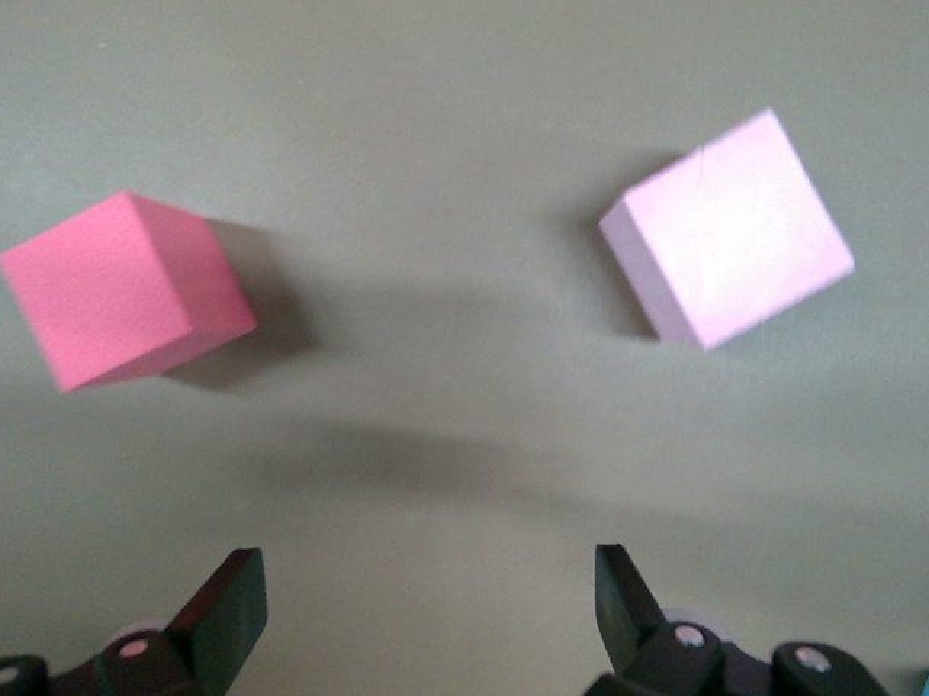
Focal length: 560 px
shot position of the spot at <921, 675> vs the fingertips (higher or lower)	lower
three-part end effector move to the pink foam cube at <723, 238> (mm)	right by 106, up by 96, forward by 52
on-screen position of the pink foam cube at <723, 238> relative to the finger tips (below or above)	above
